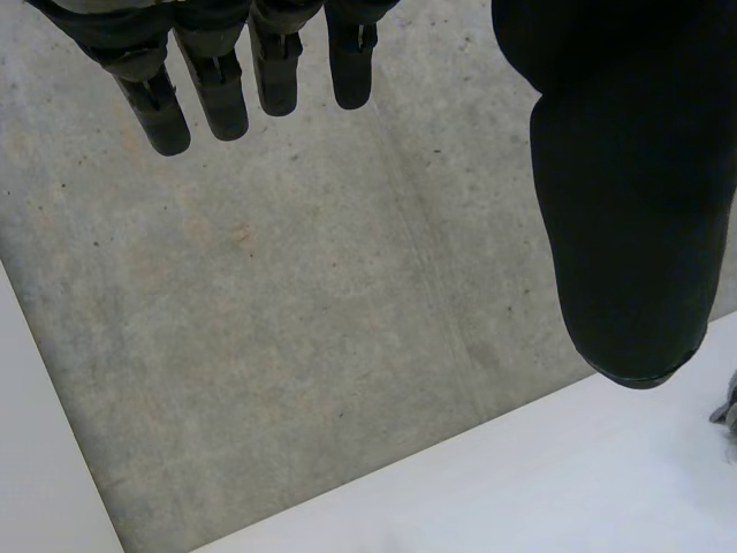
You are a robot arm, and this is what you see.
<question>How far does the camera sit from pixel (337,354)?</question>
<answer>687 mm.</answer>
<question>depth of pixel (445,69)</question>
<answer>701 mm.</answer>
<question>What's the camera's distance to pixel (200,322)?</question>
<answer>663 mm.</answer>
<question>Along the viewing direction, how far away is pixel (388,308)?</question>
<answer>696 mm.</answer>
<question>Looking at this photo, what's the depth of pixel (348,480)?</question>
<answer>690 mm.</answer>
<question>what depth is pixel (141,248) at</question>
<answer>652 mm.</answer>
